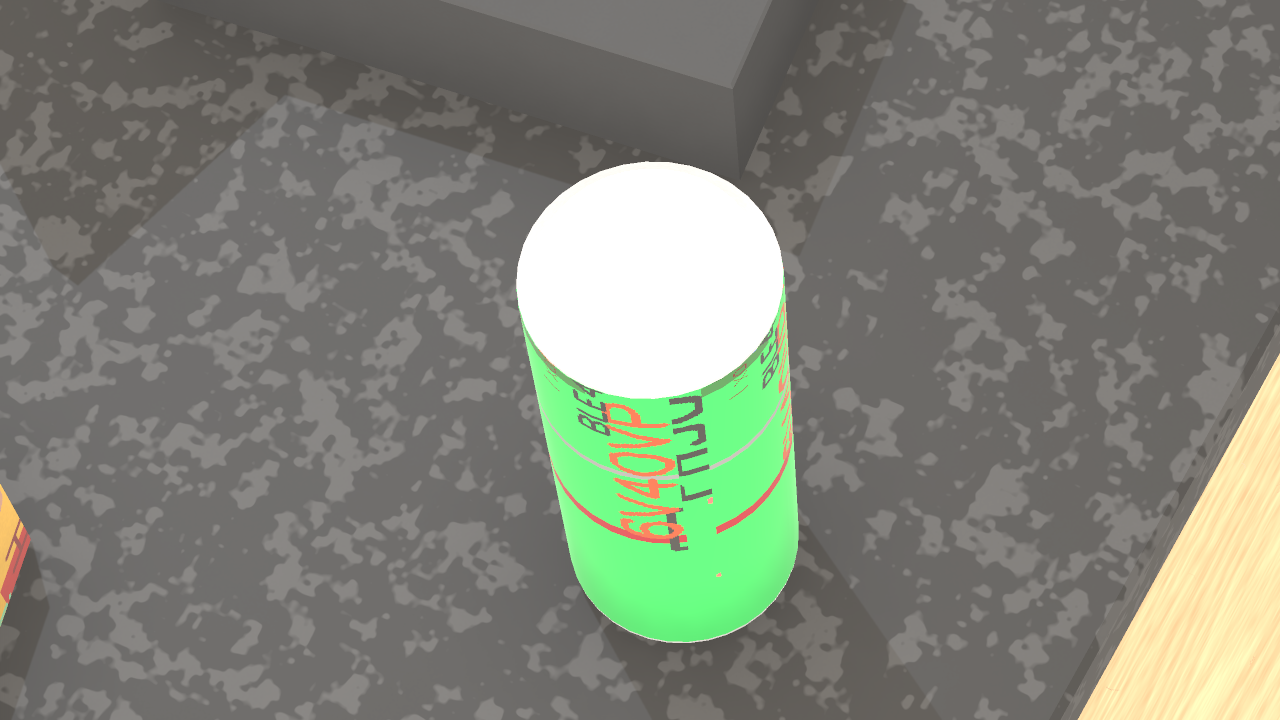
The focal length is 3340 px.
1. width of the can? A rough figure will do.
51 mm.
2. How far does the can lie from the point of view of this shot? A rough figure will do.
650 mm.
